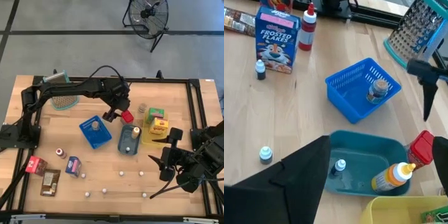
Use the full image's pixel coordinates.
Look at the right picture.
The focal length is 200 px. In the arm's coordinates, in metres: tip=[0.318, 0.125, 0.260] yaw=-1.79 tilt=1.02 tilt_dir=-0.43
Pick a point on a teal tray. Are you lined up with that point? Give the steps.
Teal tray: pixel (360, 155)
Going straight down, the gripper lands at: (315, 219)
Offset right in the picture ≈ 0.073 m
Offset up in the picture ≈ 0.120 m
Picture right, in the arm's axes = (cos(yaw), sin(yaw)) = (cos(-1.79), sin(-1.79)) = (-0.217, -0.976)
Picture up, in the arm's axes = (-sin(yaw), cos(yaw)) = (0.976, -0.217)
Move = offset right × picture right + offset up × picture up = 0.073 × (-0.217, -0.976) + 0.120 × (0.976, -0.217) = (0.101, -0.097) m
Target = tip + move = (0.318, 0.125) + (0.101, -0.097) = (0.419, 0.028) m
Distance to move = √(0.101² + (-0.097)²) = 0.140 m
Lined up (within 0.02 m)? 0.140 ≥ 0.02, so no
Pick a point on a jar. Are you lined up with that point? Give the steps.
Jar: pixel (378, 91)
Going straight down, the gripper lands at: (315, 219)
Offset right in the picture ≈ 0.098 m
Offset up in the picture ≈ 0.259 m
Picture right, in the arm's axes = (cos(yaw), sin(yaw)) = (cos(-1.79), sin(-1.79)) = (-0.217, -0.976)
Picture up, in the arm's axes = (-sin(yaw), cos(yaw)) = (0.976, -0.217)
Move = offset right × picture right + offset up × picture up = 0.098 × (-0.217, -0.976) + 0.259 × (0.976, -0.217) = (0.232, -0.152) m
Target = tip + move = (0.318, 0.125) + (0.232, -0.152) = (0.550, -0.027) m
Distance to move = √(0.232² + (-0.152)²) = 0.277 m
Lined up (within 0.02 m)? 0.277 ≥ 0.02, so no
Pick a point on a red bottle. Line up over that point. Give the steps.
Red bottle: pixel (309, 18)
Going straight down, the gripper lands at: (315, 219)
Offset right in the picture ≈ -0.083 m
Offset up in the picture ≈ 0.381 m
Picture right, in the arm's axes = (cos(yaw), sin(yaw)) = (cos(-1.79), sin(-1.79)) = (-0.217, -0.976)
Picture up, in the arm's axes = (-sin(yaw), cos(yaw)) = (0.976, -0.217)
Move = offset right × picture right + offset up × picture up = -0.083 × (-0.217, -0.976) + 0.381 × (0.976, -0.217) = (0.390, -0.002) m
Target = tip + move = (0.318, 0.125) + (0.390, -0.002) = (0.708, 0.123) m
Distance to move = √(0.390² + (-0.002)²) = 0.390 m
Already lined up (within 0.02 m)? 0.390 ≥ 0.02, so no
